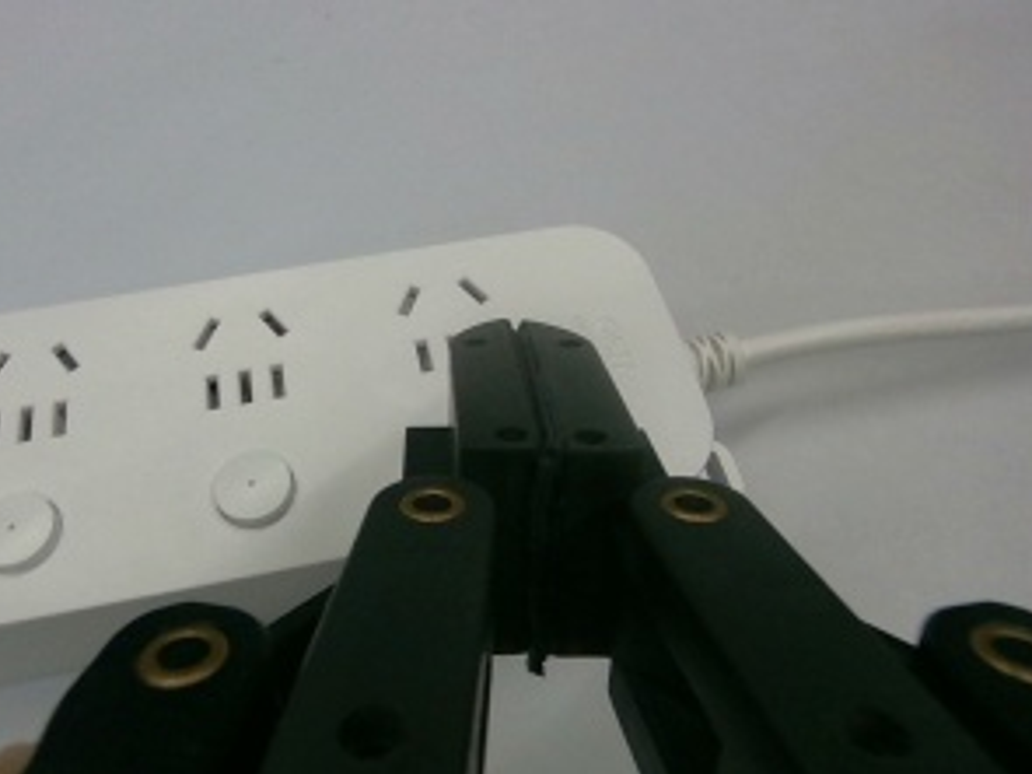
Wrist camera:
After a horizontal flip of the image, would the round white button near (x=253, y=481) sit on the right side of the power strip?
no

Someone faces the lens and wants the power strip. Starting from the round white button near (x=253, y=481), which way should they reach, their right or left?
right

